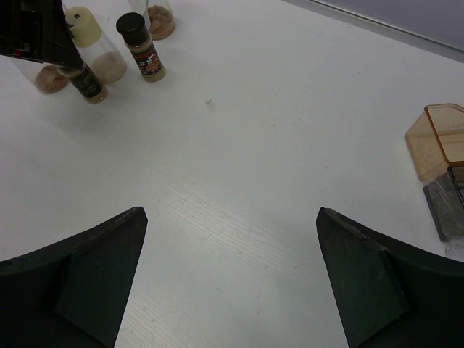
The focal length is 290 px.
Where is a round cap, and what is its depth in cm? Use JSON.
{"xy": [84, 28], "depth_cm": 39.6}
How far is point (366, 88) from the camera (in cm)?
43.6
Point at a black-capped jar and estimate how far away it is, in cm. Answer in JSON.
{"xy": [131, 27], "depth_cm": 38.5}
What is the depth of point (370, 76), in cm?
44.3
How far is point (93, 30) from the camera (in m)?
0.411
